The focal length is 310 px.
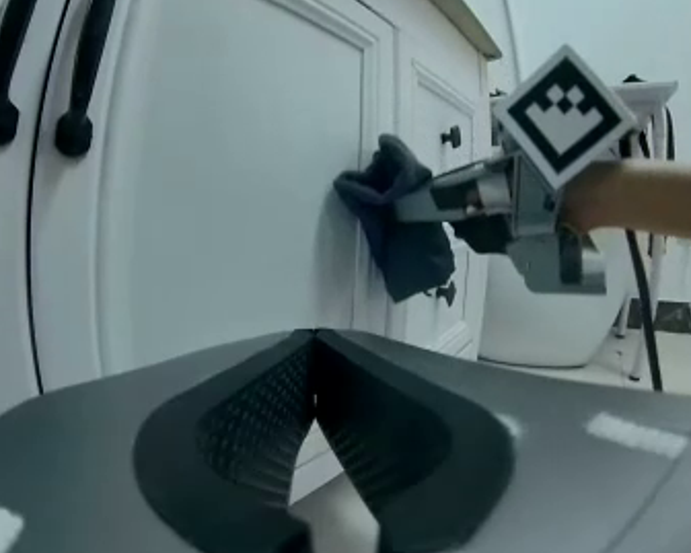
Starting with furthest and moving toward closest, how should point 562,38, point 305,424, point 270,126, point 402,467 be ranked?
1. point 562,38
2. point 270,126
3. point 305,424
4. point 402,467

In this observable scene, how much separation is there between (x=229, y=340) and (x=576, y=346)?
2.886ft

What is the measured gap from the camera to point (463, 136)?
41.9 centimetres

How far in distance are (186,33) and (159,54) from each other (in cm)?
2.3

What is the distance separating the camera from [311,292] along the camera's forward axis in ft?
0.811

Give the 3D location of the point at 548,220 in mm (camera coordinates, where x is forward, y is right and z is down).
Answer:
(179, 129, -29)

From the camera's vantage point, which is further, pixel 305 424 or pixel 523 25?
pixel 523 25

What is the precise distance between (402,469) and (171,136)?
0.582 feet

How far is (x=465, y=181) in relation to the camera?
20.8cm

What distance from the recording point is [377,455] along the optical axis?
0.305 feet

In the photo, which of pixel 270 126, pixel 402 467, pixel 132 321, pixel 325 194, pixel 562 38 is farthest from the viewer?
pixel 562 38

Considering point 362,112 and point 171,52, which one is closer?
point 171,52

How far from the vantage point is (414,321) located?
0.387m

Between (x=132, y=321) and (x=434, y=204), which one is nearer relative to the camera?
(x=132, y=321)

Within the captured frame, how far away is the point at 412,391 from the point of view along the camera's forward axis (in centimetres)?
7.9

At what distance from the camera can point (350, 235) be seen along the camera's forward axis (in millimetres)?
268

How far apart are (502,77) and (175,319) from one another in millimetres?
1424

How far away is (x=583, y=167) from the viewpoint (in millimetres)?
148

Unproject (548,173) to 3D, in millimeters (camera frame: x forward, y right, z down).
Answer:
(157, 119, -53)

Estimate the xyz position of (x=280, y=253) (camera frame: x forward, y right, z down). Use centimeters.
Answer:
(21.7, -4.5, -1.5)

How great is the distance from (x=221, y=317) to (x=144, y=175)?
9.8 cm

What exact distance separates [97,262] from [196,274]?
5.6cm

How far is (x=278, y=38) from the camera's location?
0.563 ft
